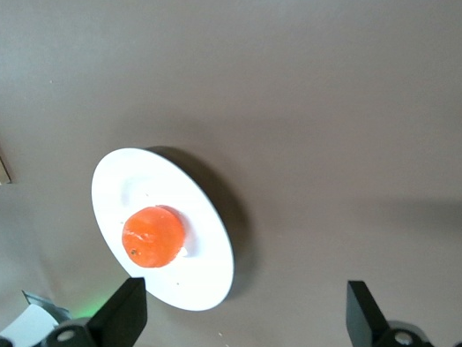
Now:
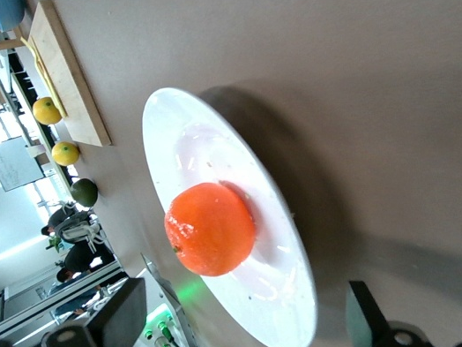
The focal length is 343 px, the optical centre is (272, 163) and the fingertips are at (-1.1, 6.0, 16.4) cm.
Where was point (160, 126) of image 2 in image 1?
[112, 171]
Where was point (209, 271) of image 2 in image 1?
[158, 263]
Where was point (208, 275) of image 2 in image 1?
[156, 266]
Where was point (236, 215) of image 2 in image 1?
[175, 226]
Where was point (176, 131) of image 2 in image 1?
[125, 174]
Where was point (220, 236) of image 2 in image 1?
[166, 239]
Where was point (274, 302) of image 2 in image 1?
[199, 279]
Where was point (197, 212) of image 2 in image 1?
[151, 225]
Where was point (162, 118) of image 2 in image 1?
[116, 166]
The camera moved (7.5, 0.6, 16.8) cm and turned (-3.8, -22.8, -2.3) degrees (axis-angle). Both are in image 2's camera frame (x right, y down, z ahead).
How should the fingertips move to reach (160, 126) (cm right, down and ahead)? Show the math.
In image 1: (112, 171)
Lens distortion: small
Corrected for the turn = (112, 171) rotated by (3.8, 22.8, 2.3) degrees = (259, 145)
Parallax in x = 259 − 160 = 99 px
Pixels from centre = 259 − 272 = -13 px
Depth = (focal length × move right − pixels from centre × move ahead) ÷ parallax = (343 × 7.5 − (-13) × 16.8) ÷ 99 = (2572.5 − (-218.4)) ÷ 99 = 2790.9 ÷ 99 = 28.2 cm
Right of the camera = (x − centre x) × depth ÷ focal length = (160 − 272) × 28.2 ÷ 343 = -9.2 cm
Down from the camera = (y − centre y) × depth ÷ focal length = (126 − 163) × 28.2 ÷ 343 = -3.0 cm
From the fingertips = (right, down, depth) − fingertips = (-9.2, -3.0, 28.2) − (-1.1, 6.0, 16.4) = (-8.1, -9.0, 11.8) cm
Between the fingers? no
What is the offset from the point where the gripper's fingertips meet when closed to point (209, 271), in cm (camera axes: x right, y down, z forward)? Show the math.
In image 1: (158, 263)
Lens distortion: small
Corrected for the turn = (158, 263) rotated by (3.8, 22.8, 2.3) degrees = (296, 233)
Parallax in x = 296 − 209 = 87 px
Pixels from centre = 296 − 272 = 24 px
Depth = (focal length × move right − pixels from centre × move ahead) ÷ parallax = (343 × 7.5 − 24 × 16.8) ÷ 87 = (2572.5 − 403.2) ÷ 87 = 2169.3 ÷ 87 = 24.9 cm
Right of the camera = (x − centre x) × depth ÷ focal length = (209 − 272) × 24.9 ÷ 343 = -4.6 cm
Down from the camera = (y − centre y) × depth ÷ focal length = (271 − 163) × 24.9 ÷ 343 = 7.8 cm
From the fingertips = (right, down, depth) − fingertips = (-4.6, 7.8, 24.9) − (-1.1, 6.0, 16.4) = (-3.5, 1.8, 8.5) cm
Between the fingers? no
